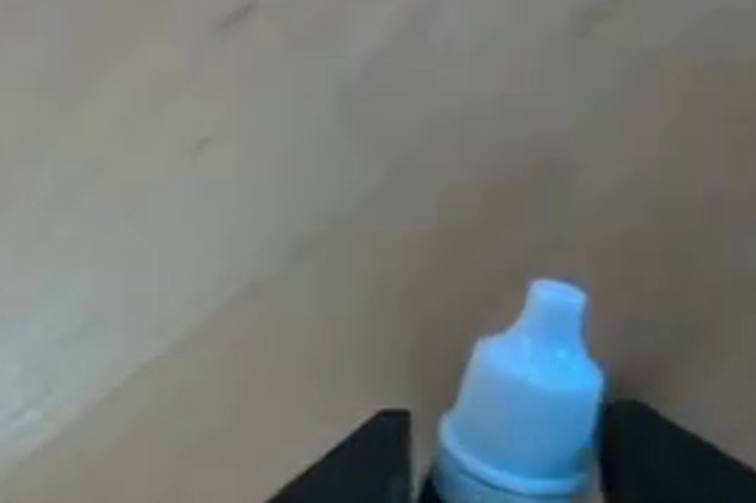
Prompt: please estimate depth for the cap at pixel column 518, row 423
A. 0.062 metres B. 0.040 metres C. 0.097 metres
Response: C

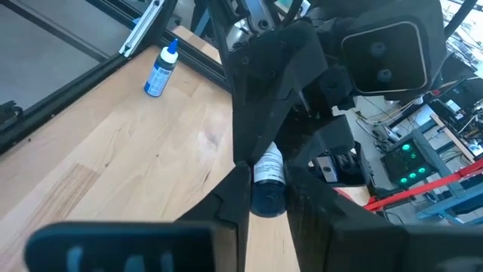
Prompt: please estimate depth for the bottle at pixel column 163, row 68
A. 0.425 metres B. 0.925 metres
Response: A

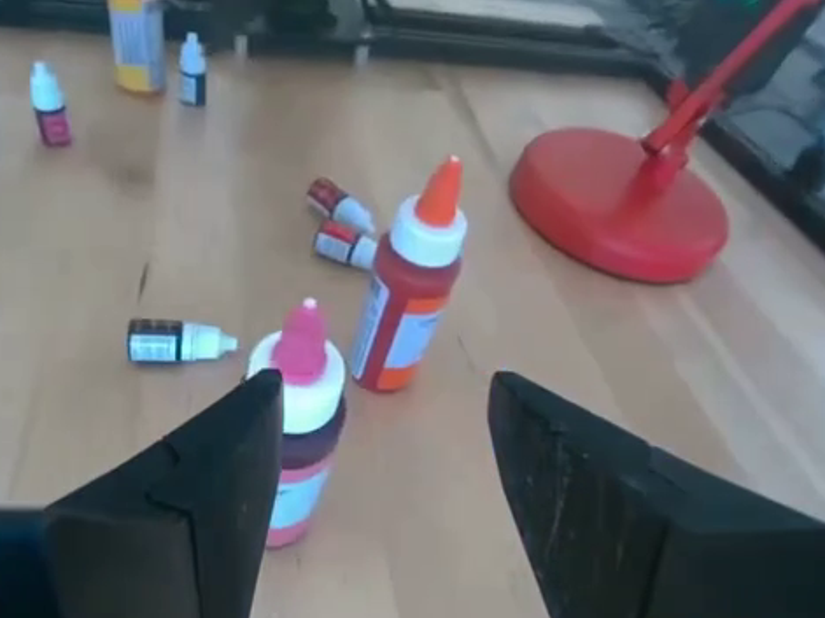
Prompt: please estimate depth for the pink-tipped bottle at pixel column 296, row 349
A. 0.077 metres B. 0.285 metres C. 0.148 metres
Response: C

